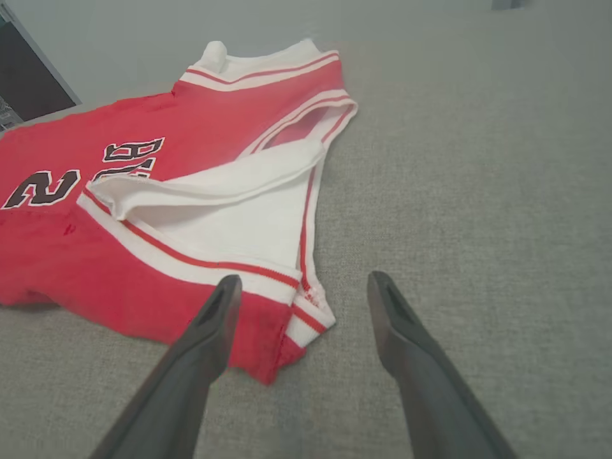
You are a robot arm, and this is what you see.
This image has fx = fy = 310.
- For this image, determine the depth of the spot at (393, 197).
- 161 mm
- I want the one farther from the camera, the spot at (459, 410) or the spot at (155, 250).
- The spot at (155, 250)
- Determine the distance from the spot at (393, 197) to the spot at (72, 276).
- 172 mm
- If you measured from the camera, would the spot at (55, 242) or the spot at (72, 276) be closer?
- The spot at (72, 276)
- What's the range from the camera to the spot at (106, 368)?
- 142 mm
- How far from the camera would you say the spot at (124, 145) is?
- 261 mm
- How far from the spot at (124, 145) is the spot at (155, 250)?
- 152 mm
